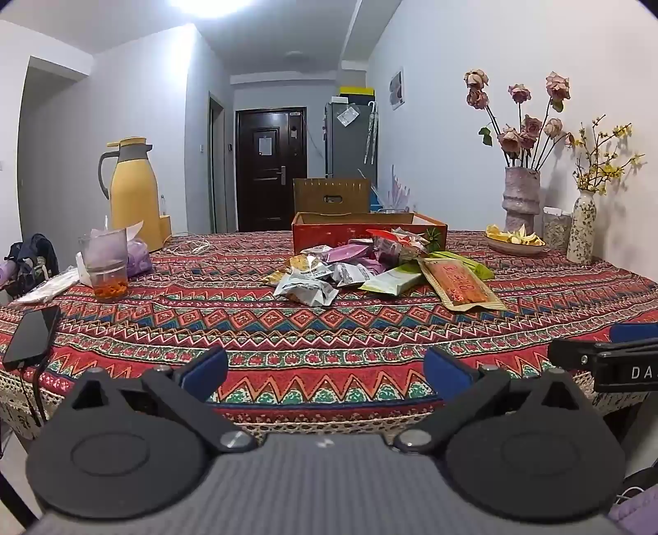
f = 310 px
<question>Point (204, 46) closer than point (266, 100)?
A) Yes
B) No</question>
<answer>A</answer>
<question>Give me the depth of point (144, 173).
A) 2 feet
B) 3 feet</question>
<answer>A</answer>
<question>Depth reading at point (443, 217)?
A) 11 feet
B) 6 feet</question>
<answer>B</answer>
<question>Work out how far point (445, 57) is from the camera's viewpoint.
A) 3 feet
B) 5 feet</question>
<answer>B</answer>
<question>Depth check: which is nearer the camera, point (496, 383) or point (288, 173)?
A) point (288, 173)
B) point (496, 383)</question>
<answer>B</answer>
